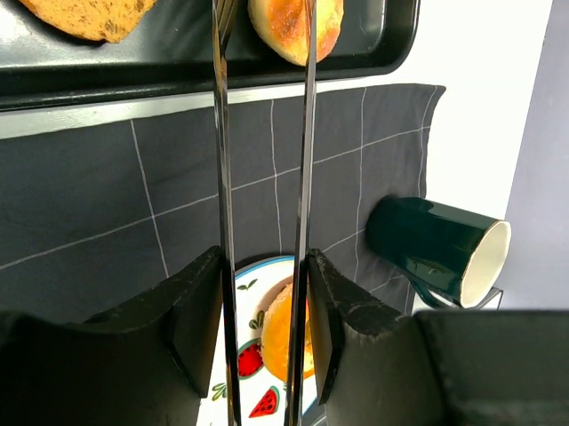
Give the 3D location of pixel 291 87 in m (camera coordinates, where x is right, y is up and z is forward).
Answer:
(0.010, 0.093, 0.251)

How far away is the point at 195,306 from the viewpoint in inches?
3.89

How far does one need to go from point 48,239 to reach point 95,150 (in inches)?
2.13

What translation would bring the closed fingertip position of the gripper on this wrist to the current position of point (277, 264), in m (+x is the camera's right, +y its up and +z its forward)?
(0.005, -0.023, 0.137)

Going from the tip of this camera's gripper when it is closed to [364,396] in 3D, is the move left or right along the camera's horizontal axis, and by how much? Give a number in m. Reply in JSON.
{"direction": "right", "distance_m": 0.020}

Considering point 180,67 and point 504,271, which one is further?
point 504,271

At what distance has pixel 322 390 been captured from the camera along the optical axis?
0.093 m

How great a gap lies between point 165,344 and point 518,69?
1.912 feet

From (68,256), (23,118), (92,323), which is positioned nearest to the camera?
(92,323)

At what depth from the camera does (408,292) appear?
0.457 metres

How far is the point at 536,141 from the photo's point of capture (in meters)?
0.580

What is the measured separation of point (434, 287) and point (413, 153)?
0.145m

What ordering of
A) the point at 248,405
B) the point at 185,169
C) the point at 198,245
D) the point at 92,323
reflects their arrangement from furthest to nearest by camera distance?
the point at 248,405, the point at 198,245, the point at 185,169, the point at 92,323

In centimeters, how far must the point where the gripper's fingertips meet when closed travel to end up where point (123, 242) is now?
10.9

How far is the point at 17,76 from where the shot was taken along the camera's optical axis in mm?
158

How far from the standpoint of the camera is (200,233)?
24.3 cm

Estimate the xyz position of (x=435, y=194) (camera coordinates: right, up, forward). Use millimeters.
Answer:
(195, 27, 431)

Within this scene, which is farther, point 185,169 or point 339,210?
point 339,210

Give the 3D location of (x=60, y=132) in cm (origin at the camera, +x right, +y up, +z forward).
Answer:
(-11.0, 4.2, 17.5)

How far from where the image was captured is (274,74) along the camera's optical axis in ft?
0.714

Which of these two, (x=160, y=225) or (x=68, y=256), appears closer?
(x=68, y=256)

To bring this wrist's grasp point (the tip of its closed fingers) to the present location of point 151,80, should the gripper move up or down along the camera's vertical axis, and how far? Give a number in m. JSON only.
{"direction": "up", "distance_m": 0.088}

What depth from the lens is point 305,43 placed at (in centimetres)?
21.3

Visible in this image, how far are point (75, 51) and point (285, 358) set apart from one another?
25.1cm

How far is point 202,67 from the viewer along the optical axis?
20.5 centimetres

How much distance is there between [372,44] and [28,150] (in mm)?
261
